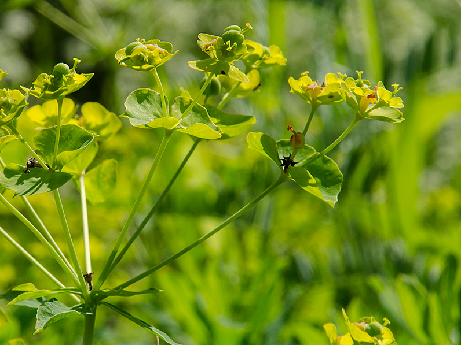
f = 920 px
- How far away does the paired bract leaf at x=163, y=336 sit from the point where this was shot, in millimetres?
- roughly 174 millimetres
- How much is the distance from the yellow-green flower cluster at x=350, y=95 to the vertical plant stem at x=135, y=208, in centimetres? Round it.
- roughly 5 centimetres
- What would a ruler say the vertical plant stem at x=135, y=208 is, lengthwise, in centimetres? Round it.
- roughly 4 centimetres
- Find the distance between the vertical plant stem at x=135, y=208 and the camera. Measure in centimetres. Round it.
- roughly 19 centimetres
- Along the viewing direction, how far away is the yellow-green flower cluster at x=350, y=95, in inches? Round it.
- roughly 7 inches
